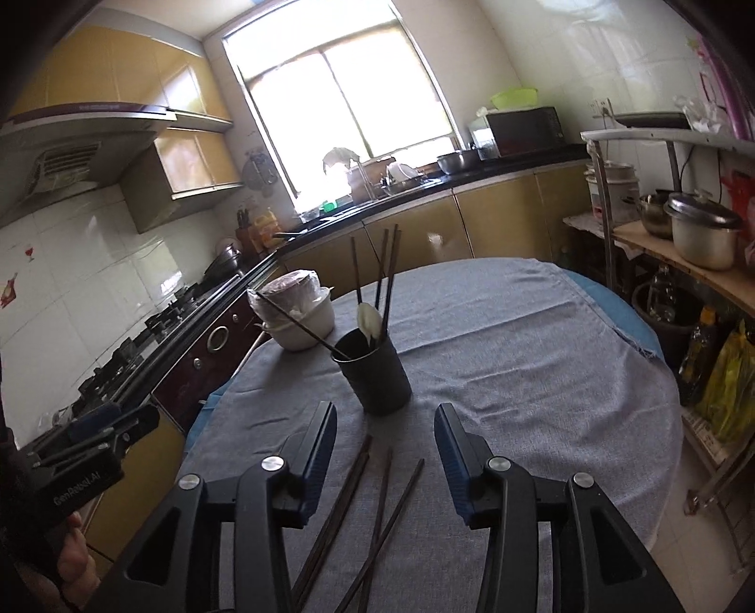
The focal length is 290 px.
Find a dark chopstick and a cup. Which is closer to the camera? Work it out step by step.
Dark chopstick: pixel (368, 562), depth: about 21.3 cm
Cup: pixel (376, 375), depth: about 35.4 cm
Compare the depths: 21.3 < 35.4
Closer to the camera: dark chopstick
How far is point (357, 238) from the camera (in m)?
1.253
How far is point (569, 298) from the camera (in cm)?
42.5
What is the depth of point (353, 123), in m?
1.474
